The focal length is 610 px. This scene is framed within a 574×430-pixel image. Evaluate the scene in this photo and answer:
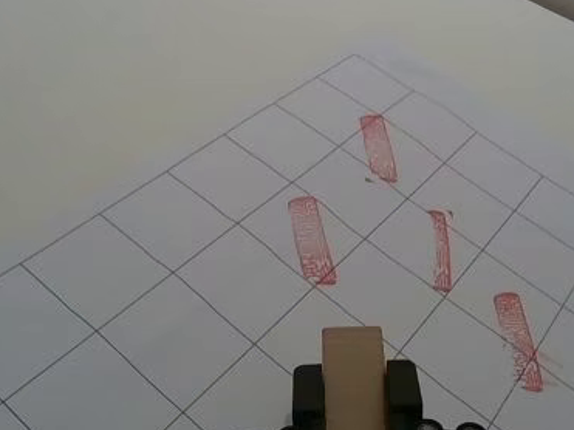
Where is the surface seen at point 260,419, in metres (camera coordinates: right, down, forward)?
(-0.009, 0.069, 0.204)

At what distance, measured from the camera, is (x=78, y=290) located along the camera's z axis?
0.736ft

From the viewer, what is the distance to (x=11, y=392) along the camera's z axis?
8.02 inches

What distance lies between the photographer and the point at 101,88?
27.8 cm

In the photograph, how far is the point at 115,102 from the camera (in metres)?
0.275

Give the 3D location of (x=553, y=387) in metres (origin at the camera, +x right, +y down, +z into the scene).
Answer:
(0.102, 0.066, 0.222)

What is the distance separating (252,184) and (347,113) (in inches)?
2.52

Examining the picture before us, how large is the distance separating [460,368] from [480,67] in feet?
0.582

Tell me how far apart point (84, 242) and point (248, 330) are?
70 mm

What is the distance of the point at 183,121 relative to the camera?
27.3cm

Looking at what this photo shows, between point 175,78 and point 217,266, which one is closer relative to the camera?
point 217,266

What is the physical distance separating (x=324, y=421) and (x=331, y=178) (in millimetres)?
132

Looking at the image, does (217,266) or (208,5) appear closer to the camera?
(217,266)

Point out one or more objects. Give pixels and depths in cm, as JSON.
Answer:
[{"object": "stamp", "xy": [355, 398], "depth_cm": 15.9}]

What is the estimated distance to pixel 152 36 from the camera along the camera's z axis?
0.989 feet

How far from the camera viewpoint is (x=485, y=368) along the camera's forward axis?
0.223 m

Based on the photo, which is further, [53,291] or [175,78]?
[175,78]

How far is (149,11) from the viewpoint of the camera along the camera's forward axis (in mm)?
311
